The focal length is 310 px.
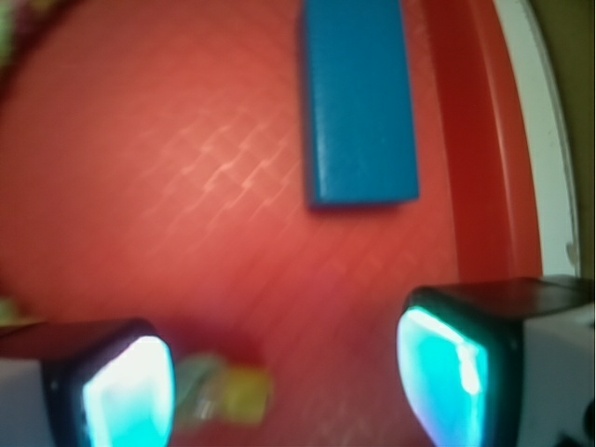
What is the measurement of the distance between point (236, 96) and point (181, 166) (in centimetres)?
2.9

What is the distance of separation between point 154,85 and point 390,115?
75 mm

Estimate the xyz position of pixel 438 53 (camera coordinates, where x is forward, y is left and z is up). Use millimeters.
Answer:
(106, -56, 63)

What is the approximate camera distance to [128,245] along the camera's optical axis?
94 millimetres

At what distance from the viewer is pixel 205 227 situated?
0.10 m

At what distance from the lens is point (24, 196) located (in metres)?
0.09

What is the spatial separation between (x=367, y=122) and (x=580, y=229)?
105mm

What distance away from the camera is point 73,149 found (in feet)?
0.30

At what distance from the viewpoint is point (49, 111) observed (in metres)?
0.09

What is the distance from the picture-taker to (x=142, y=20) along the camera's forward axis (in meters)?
0.10

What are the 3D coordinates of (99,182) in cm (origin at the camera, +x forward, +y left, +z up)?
(9.4, 5.7, 1.4)

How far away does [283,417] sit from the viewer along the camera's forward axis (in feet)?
0.32

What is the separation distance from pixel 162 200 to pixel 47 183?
1.44 inches

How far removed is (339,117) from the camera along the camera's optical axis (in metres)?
0.09

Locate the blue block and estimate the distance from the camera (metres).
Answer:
[358, 98], 0.087 metres
